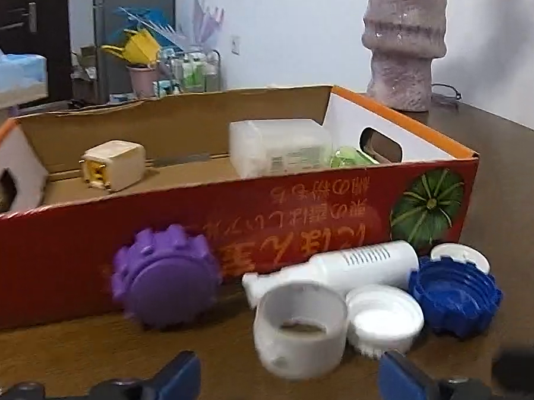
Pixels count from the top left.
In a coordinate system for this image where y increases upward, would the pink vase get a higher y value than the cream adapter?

Yes

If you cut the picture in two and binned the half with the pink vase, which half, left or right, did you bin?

Right

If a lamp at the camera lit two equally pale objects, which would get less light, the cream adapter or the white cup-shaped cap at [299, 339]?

The cream adapter

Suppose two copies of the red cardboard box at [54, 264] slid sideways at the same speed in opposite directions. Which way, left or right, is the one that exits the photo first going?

Left

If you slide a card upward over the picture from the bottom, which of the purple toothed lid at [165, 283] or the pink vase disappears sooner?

The purple toothed lid

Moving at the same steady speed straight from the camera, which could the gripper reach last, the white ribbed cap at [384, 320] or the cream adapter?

The cream adapter

